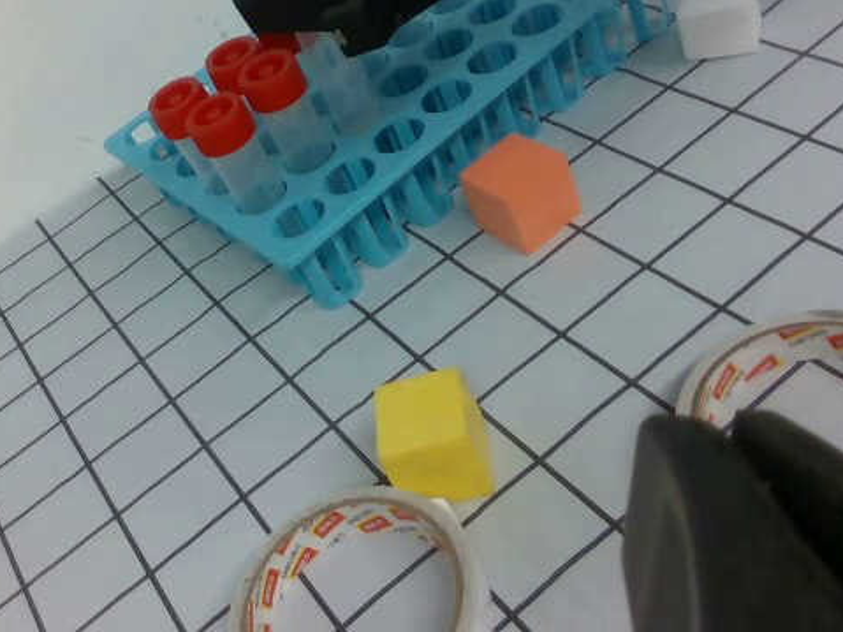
The red cap @ (220, 122) measures 2.9 cm across.
The white cube @ (717, 14) has a depth from the camera of 53.3 cm.
Taking depth into account, the white cube @ (717, 14) and the red cap @ (220, 122) are 25.4 cm apart.
